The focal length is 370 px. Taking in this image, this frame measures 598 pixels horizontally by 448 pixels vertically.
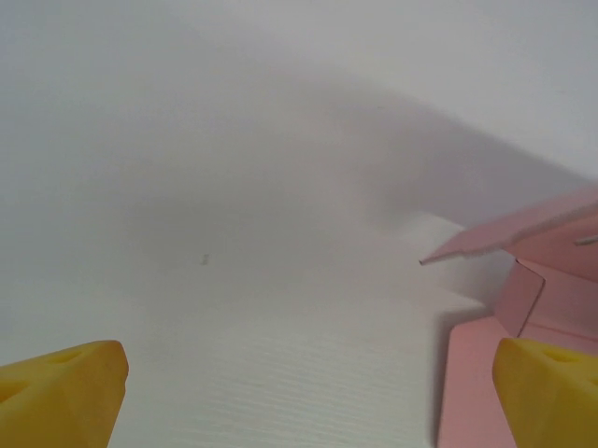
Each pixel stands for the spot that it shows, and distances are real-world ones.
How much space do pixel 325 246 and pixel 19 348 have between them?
155mm

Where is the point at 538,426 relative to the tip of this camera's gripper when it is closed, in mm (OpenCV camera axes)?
(50, 8, -16)

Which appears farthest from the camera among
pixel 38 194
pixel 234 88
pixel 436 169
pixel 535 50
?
pixel 535 50

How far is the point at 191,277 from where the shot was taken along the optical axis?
0.19 metres

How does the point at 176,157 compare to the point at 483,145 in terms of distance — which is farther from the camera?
the point at 483,145

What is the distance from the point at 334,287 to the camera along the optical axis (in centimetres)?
21.2

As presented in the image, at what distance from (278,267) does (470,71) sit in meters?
0.24

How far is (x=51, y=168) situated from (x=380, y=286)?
189 millimetres

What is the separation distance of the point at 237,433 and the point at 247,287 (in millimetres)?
71

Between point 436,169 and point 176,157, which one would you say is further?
point 436,169

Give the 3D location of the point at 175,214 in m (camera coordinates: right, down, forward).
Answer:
(-0.064, -0.005, 0.194)

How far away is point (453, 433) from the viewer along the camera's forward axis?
0.690 feet

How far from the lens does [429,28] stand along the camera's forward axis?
0.980 feet

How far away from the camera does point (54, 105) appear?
0.19 meters

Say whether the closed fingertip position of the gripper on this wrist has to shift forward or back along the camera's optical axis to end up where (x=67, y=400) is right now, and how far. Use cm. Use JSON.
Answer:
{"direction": "back", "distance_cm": 2.0}

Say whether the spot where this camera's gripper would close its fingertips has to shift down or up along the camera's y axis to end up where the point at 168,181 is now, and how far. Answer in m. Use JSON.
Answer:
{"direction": "up", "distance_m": 0.058}

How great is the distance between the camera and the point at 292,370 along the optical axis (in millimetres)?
192

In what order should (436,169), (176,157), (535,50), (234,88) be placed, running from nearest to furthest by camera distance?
(176,157), (234,88), (436,169), (535,50)

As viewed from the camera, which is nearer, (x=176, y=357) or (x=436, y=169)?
(x=176, y=357)

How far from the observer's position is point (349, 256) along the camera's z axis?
220 millimetres

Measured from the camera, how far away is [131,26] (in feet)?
0.70

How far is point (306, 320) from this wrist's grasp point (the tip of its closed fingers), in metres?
0.11

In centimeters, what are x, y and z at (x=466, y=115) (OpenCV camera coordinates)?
(13.4, -8.6, 28.6)

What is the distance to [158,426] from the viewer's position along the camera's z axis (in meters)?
0.17

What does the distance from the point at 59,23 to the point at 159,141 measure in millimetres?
85

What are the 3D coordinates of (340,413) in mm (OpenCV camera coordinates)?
(24, 100, 193)

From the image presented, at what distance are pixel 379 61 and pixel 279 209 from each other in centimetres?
14.6
